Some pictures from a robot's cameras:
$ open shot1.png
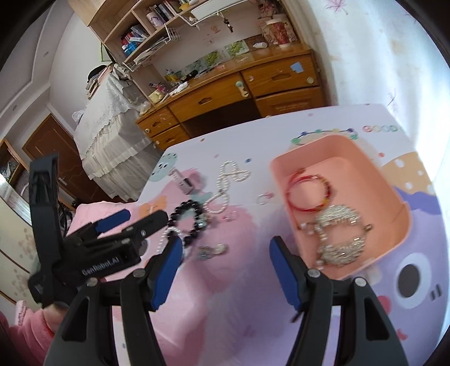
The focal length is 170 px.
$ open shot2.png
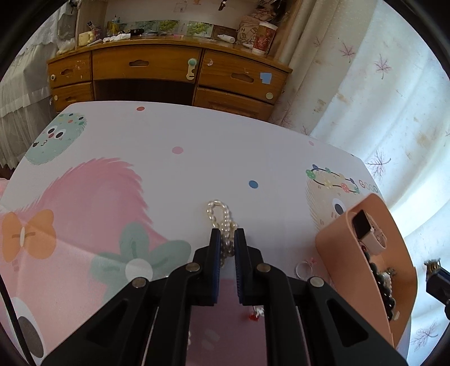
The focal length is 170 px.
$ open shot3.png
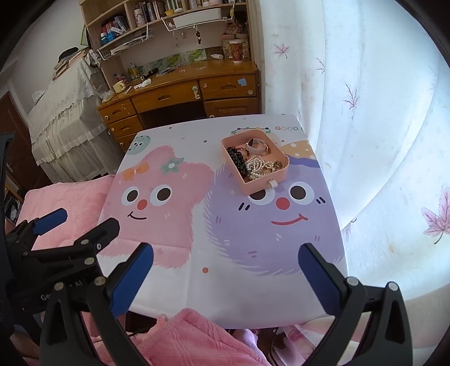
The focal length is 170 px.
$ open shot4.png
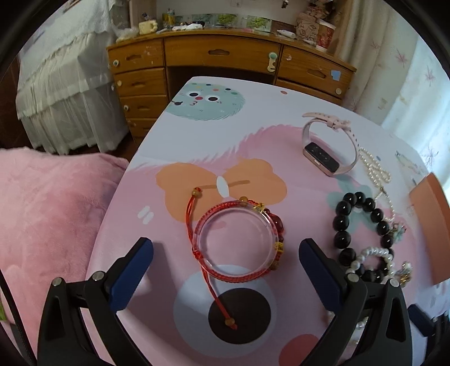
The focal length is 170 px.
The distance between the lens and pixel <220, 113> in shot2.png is 25.3 cm.
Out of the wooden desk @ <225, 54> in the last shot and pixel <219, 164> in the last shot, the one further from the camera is the wooden desk @ <225, 54> in the last shot.
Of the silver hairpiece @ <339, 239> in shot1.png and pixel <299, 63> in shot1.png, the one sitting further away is pixel <299, 63> in shot1.png.
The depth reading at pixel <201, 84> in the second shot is 57.6 cm.
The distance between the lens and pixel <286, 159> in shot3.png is 40.5 cm.
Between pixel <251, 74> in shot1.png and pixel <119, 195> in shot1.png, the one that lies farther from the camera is pixel <119, 195> in shot1.png.
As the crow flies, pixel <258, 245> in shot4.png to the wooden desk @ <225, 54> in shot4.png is 72.6 cm.
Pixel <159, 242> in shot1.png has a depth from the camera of 31.1 cm.
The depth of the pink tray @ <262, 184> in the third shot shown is 39.3 cm.
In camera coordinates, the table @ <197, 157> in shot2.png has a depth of 18.1 cm.
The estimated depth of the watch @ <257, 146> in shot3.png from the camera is 49.3 cm.
